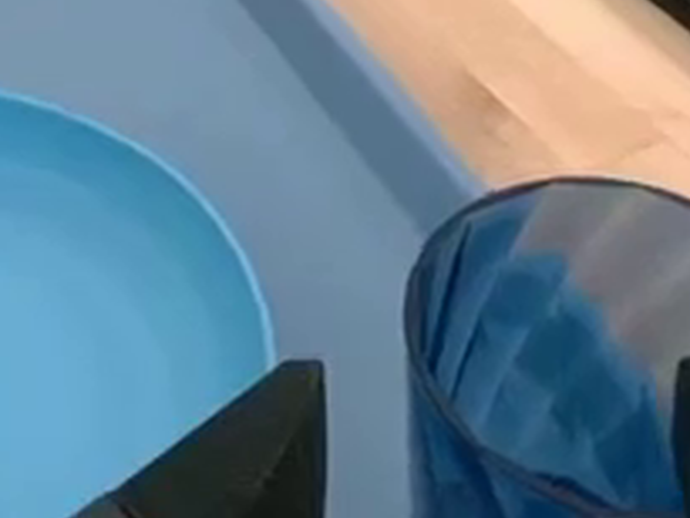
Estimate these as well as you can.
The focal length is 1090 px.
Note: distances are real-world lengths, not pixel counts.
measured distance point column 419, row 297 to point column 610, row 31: 11.9 inches
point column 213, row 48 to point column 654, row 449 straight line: 10.5 inches
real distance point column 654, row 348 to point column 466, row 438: 3.1 inches
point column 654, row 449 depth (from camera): 10.4 inches
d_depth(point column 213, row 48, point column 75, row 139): 3.5 inches
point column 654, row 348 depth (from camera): 10.1 inches
